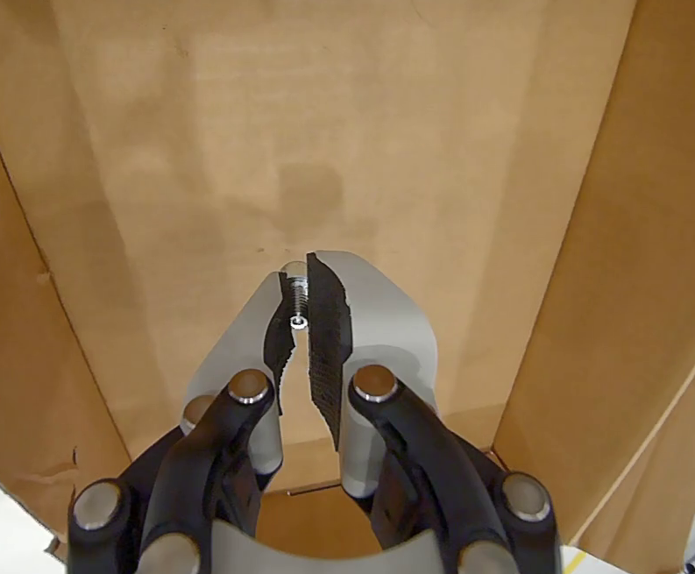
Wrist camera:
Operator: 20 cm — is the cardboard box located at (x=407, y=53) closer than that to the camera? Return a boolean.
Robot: True
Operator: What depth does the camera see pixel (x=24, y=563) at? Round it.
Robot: Around 23 cm
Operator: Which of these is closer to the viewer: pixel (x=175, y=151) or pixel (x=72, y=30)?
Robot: Pixel (x=72, y=30)
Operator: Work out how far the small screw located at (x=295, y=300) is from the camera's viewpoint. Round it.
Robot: Around 12 cm
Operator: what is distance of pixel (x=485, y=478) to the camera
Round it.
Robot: Around 8 cm
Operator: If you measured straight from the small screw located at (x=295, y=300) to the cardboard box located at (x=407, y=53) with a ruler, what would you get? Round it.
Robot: Around 8 cm
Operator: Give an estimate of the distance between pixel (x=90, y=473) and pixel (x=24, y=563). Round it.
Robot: Around 16 cm
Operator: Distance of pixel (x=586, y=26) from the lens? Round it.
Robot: Around 14 cm
